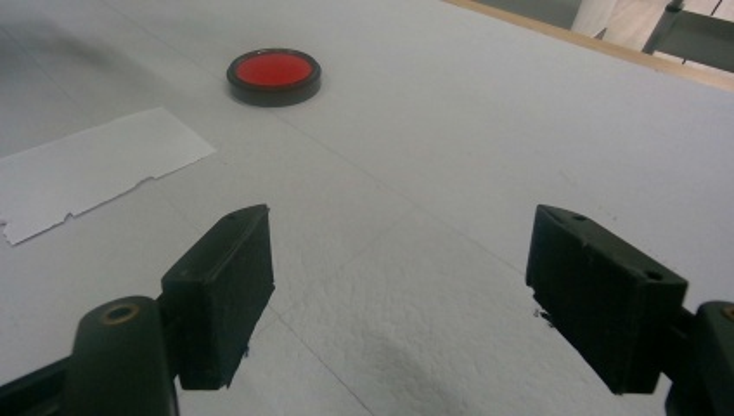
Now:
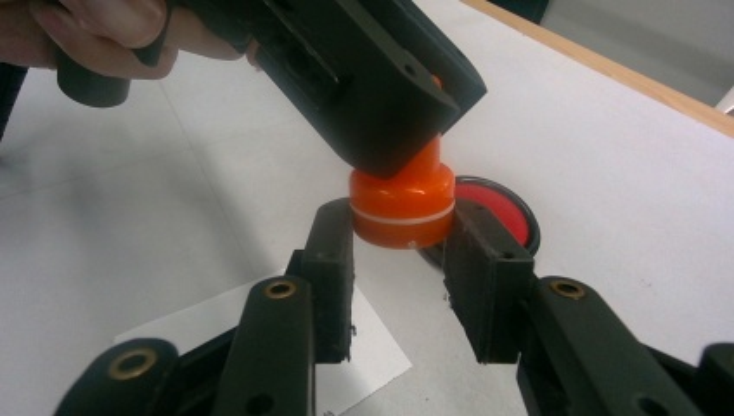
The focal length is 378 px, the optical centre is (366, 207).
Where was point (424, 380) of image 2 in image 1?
[225, 156]
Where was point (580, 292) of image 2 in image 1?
on the gripper
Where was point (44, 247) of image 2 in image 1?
out of view
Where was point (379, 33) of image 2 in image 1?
moved
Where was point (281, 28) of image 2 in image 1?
moved
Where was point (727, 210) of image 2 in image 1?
[472, 53]
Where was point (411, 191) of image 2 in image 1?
moved
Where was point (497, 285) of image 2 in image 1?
on the gripper
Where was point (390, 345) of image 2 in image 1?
[201, 144]
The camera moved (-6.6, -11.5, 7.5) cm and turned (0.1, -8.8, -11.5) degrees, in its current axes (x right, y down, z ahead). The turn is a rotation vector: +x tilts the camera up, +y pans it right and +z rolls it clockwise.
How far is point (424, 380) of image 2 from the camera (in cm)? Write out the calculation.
Same point in image 1: (225, 156)
Lens distortion: small
Corrected for the turn = (225, 156) rotated by (-0.1, 8.8, 11.5) degrees = (300, 138)
Shift in y = 138 - 380 = -242 px
Pixels from centre = 138 - 207 = -69 px
Depth = (focal length * move down - pixels from centre * move ahead) / shift = (378 * (-11.5) - (-69) * 7.5) / (-242) = (-4347 - (-517.5)) / (-242) = -3829.5 / (-242) = 15.8 cm
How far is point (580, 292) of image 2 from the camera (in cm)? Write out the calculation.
Same point in image 1: it moves with the camera, so can't triangulate
Depth: about 6.4 cm
